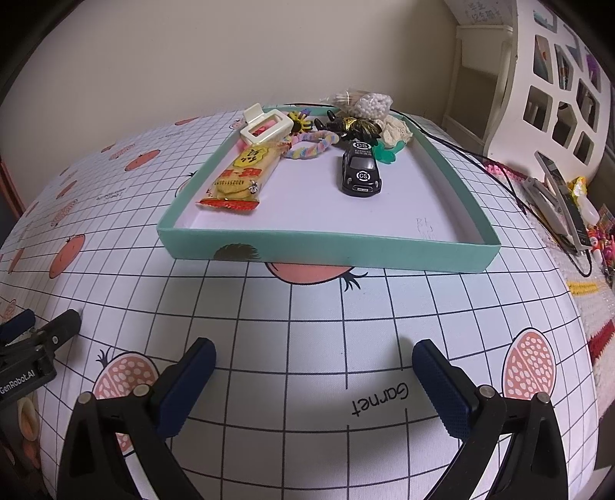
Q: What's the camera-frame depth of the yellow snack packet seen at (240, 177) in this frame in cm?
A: About 17.3 cm from the camera.
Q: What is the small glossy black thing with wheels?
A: A toy car
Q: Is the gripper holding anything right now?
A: No, its fingers are open and nothing is between them.
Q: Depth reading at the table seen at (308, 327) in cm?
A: 12.4 cm or so.
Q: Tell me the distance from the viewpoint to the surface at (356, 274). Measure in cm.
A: 14.3 cm from the camera.
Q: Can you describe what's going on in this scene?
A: A shallow teal-rimmed tray sits on a table covered with a white grid pattern and red fruit prints. Inside it are a snack packet, a toy car and a cluster of small items along the back. A white plastic rack and assorted clutter are off to the right, and dark gripper fingers reach in from the bottom.
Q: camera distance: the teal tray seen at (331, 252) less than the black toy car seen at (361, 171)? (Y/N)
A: Y
